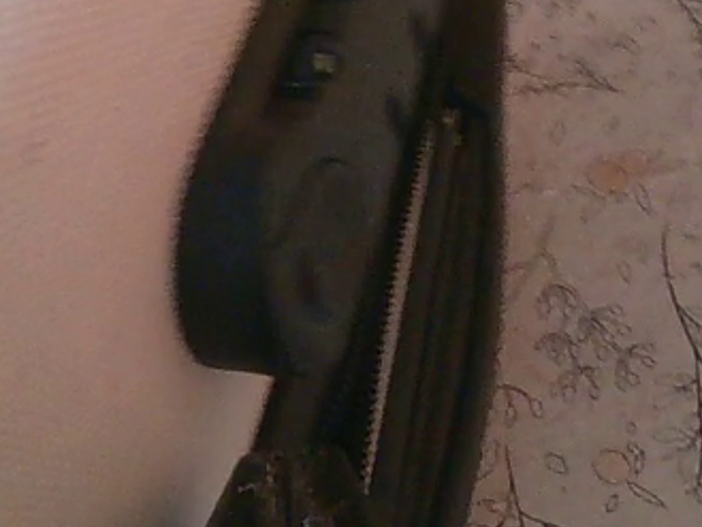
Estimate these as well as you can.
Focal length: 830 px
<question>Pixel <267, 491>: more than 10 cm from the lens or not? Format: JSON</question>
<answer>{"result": false}</answer>
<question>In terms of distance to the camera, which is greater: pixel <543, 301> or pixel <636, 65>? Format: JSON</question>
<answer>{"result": "pixel <636, 65>"}</answer>
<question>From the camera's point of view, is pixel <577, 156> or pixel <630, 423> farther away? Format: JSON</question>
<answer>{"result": "pixel <577, 156>"}</answer>
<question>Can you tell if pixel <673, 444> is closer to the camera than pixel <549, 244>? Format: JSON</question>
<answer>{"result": true}</answer>
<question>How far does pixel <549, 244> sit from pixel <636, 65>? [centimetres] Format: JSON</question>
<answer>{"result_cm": 7.8}</answer>
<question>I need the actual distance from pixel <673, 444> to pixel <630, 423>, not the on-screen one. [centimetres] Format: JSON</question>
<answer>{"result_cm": 1.1}</answer>
